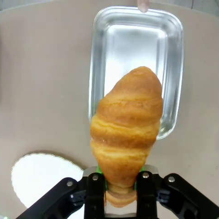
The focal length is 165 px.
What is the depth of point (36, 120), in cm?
29.9
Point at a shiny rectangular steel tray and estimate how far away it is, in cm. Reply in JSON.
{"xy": [172, 68], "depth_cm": 24.0}
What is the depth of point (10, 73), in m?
0.279
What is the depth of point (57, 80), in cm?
28.0
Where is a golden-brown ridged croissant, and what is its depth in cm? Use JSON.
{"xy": [126, 123], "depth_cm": 10.7}
